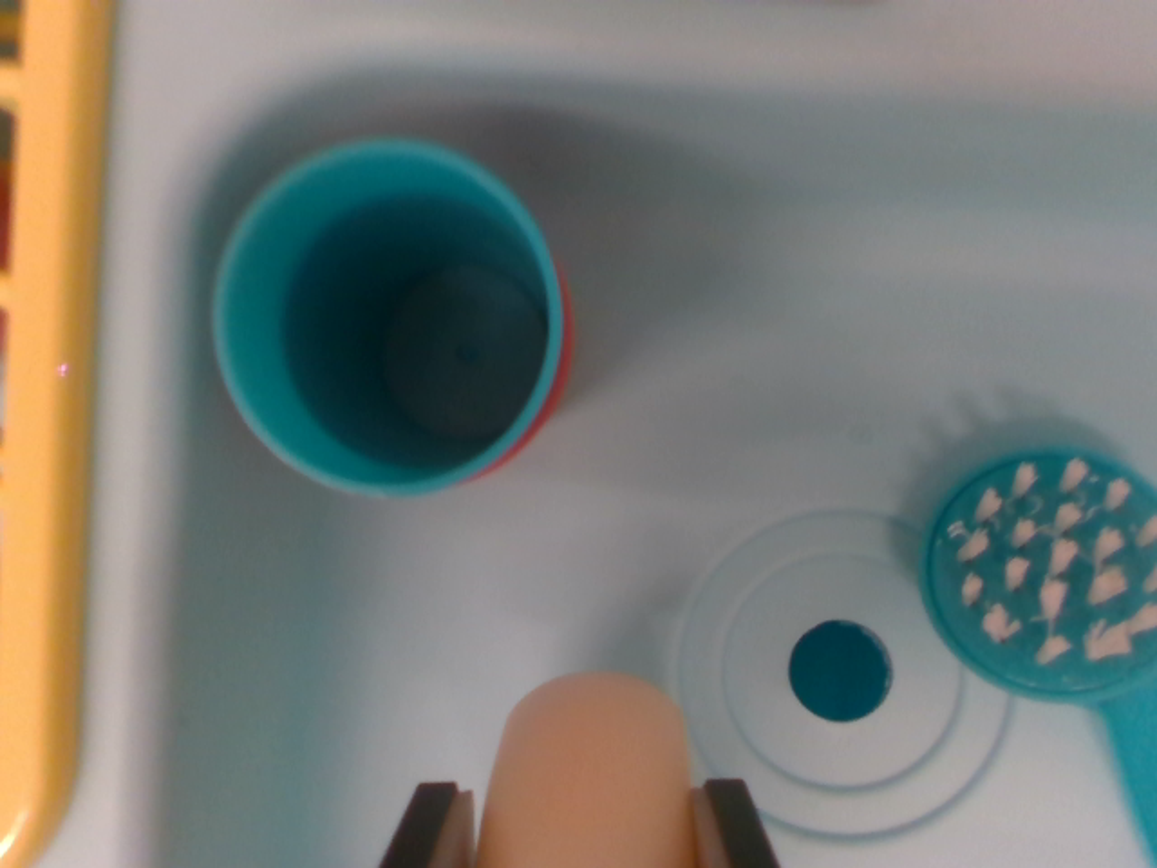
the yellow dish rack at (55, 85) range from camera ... 5 in
